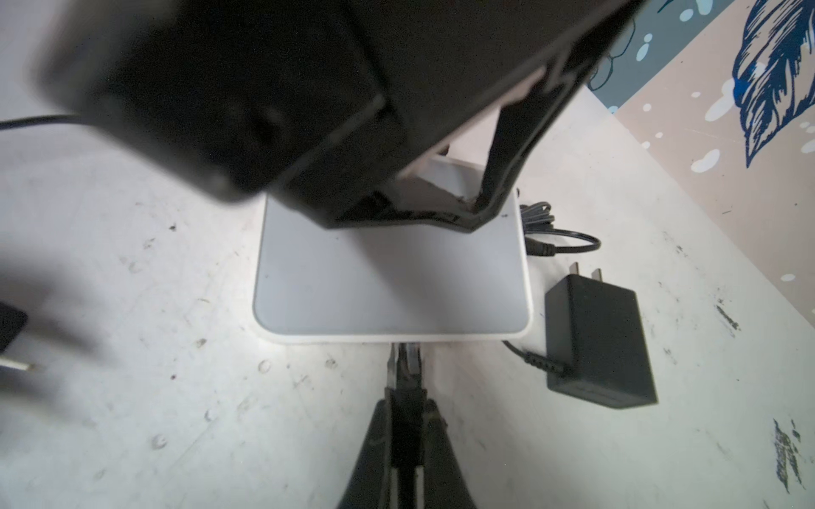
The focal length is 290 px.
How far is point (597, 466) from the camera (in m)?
0.130
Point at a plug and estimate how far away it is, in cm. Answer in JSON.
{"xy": [601, 344], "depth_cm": 12.9}
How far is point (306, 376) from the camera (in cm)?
9.8
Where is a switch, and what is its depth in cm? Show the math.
Pixel: (388, 282)
Edge pixels: (256, 272), (527, 265)
Span in pixels = √((527 - 256)² + (272 - 265)²) = 271 px
True span ≈ 10.3 cm
Depth = focal length · true span / span in pixels = 290 · 10.3 / 271 = 11.0 cm
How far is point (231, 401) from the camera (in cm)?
8.7
